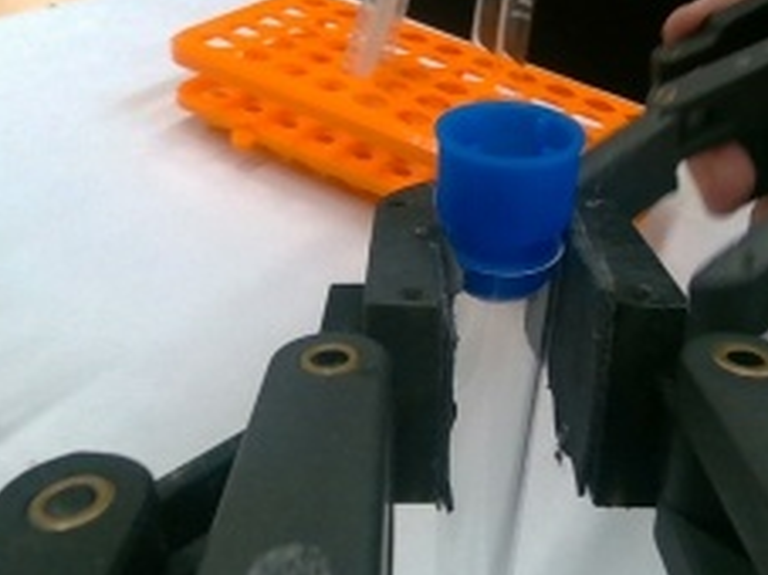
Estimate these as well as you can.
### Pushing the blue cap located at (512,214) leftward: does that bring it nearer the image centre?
yes

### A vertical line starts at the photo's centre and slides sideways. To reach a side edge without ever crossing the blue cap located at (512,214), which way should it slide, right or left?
left

